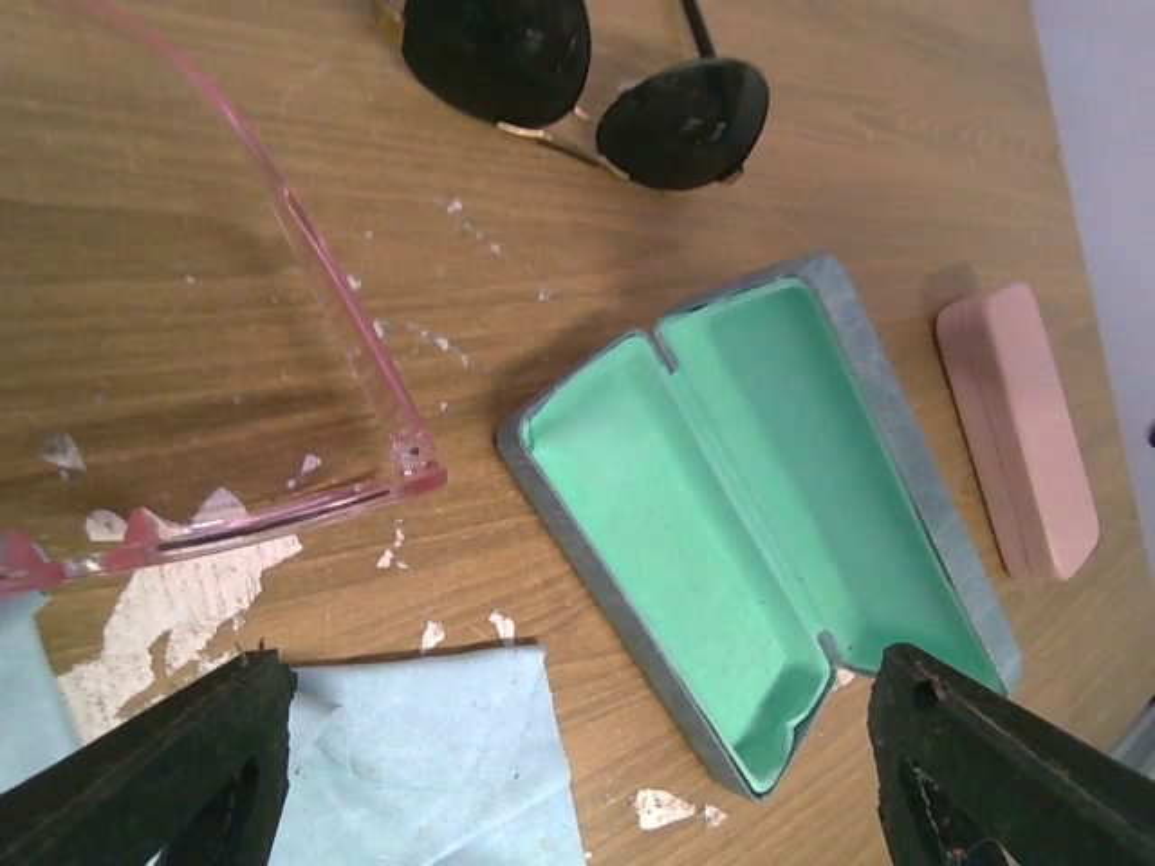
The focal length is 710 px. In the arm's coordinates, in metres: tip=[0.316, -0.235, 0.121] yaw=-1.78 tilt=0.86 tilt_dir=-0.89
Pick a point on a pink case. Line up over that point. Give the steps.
Pink case: at (993, 334)
Spot straight below the gripper: (327, 638)
Gap right in the image ≈ 0.323 m
Gap up in the image ≈ 0.134 m
Image right, in the arm's axes = (cos(yaw), sin(yaw)) = (cos(-1.78), sin(-1.78)) = (-0.208, -0.978)
Image up, in the arm's axes = (-sin(yaw), cos(yaw)) = (0.978, -0.208)
Move = gap right · image right + gap up · image up = 0.323 · (-0.208, -0.978) + 0.134 · (0.978, -0.208) = (0.064, -0.344) m
Goal = tip + move = (0.316, -0.235) + (0.064, -0.344) = (0.380, -0.579) m
Length of the move = √(0.064² + (-0.344)²) = 0.350 m
Lined up before moving (within 0.02 m)? 0.350 ≥ 0.02, so no
